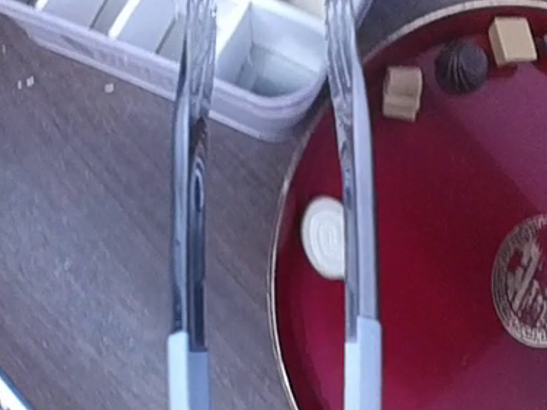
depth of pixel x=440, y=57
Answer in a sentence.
The camera is separated from pixel x=440, y=57 by 24.5 cm.

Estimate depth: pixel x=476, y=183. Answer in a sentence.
In this image, the depth of pixel x=476, y=183 is roughly 24.2 cm.

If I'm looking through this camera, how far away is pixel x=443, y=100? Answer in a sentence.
Relative to the camera, pixel x=443, y=100 sits at a depth of 24.6 cm.

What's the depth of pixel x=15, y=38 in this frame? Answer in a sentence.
Looking through the camera, pixel x=15, y=38 is about 25.7 cm away.

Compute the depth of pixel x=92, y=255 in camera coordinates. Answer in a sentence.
Relative to the camera, pixel x=92, y=255 sits at a depth of 24.4 cm.

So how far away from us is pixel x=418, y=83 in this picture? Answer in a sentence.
Looking through the camera, pixel x=418, y=83 is about 22.2 cm away.

